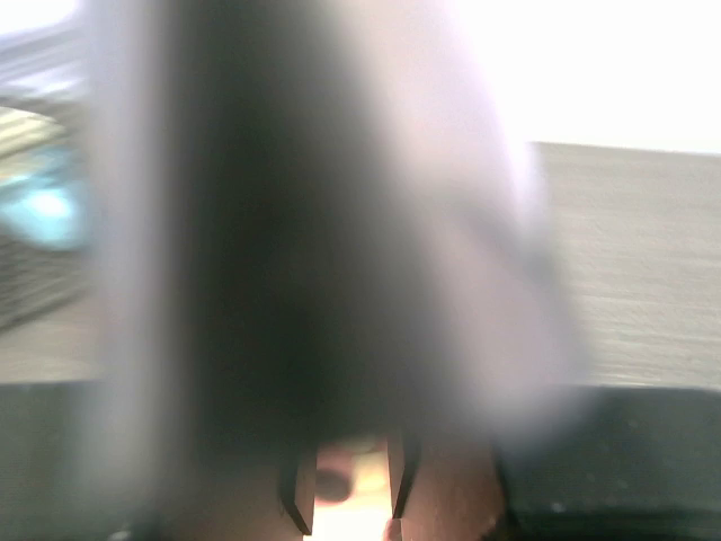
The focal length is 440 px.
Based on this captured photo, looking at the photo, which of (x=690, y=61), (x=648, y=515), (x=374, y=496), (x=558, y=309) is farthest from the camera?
(x=690, y=61)

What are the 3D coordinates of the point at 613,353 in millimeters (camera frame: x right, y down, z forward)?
(210, 70, 366)

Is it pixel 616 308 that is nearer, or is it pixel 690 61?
pixel 616 308

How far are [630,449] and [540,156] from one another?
1.623ft

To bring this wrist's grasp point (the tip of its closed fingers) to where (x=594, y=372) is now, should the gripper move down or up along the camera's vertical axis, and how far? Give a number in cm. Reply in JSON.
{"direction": "down", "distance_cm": 6.6}

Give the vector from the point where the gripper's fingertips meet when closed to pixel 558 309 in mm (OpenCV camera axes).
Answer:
(174, 16, 235)

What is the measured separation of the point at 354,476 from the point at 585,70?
446 millimetres

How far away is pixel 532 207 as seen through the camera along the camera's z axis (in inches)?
17.31

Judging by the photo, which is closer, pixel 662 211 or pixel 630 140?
pixel 662 211

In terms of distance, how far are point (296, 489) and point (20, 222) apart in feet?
1.309

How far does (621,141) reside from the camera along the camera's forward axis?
18.97 inches

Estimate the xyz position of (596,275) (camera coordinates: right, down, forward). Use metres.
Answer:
(0.215, 0.005, 0.402)

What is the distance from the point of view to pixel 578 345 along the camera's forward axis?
0.369 metres

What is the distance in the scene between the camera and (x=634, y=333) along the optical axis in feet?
1.228

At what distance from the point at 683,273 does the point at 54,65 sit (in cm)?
69.7

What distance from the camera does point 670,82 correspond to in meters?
0.449

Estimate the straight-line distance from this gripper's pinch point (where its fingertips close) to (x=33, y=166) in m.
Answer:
0.326

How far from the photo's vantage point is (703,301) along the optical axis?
0.386 m

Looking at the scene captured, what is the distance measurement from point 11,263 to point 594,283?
55.3 cm

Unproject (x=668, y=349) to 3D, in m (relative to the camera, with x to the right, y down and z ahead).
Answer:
(0.257, 0.067, 0.366)

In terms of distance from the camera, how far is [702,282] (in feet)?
1.297

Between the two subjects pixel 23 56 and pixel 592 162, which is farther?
pixel 23 56

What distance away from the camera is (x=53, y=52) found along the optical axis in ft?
1.629

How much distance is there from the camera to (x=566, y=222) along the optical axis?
43.1 cm

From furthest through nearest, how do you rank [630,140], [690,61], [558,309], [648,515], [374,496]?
[630,140]
[690,61]
[558,309]
[374,496]
[648,515]

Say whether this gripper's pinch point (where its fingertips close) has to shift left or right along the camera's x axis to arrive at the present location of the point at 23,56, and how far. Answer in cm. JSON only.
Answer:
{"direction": "left", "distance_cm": 39.4}

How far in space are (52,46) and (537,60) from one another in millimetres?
534
